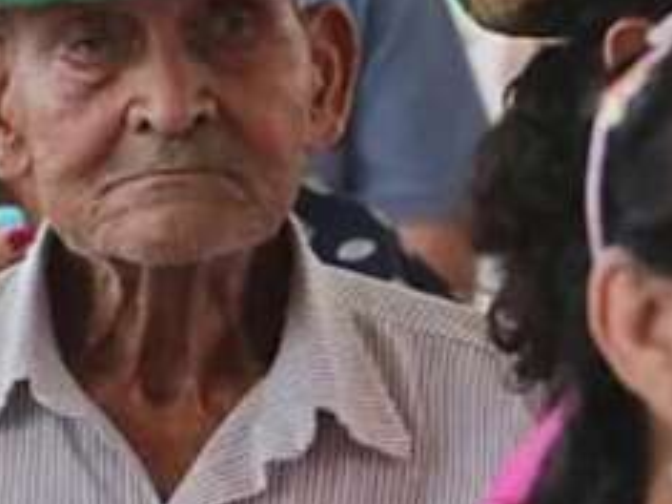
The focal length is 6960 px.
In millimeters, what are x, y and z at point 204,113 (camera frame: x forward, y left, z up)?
(5438, 103, 108)

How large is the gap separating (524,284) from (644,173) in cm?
58

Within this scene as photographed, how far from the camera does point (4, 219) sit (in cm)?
627

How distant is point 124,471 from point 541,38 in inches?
22.0

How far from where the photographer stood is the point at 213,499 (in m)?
5.35

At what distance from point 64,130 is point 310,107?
0.85 ft

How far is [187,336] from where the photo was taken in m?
5.58

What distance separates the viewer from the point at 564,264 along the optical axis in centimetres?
463

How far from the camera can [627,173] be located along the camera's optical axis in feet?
13.6

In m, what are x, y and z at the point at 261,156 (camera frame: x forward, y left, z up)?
(5.46, 0.06, 0.08)

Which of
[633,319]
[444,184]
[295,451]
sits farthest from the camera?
[444,184]

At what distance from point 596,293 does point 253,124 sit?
4.28 ft

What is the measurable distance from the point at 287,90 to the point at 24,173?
318 mm

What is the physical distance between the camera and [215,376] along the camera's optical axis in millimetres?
5600

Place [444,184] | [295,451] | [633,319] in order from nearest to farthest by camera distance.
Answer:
1. [633,319]
2. [295,451]
3. [444,184]

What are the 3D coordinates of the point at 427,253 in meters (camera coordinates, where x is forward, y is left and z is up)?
(7.40, -0.10, 0.00)

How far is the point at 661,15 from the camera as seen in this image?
15.8 ft

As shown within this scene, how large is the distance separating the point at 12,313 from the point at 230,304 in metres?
0.18

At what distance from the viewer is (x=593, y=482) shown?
171 inches

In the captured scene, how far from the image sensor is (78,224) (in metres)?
5.53

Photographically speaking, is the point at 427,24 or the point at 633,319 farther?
the point at 427,24

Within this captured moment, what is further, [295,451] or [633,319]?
[295,451]

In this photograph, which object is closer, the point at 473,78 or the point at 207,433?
the point at 207,433
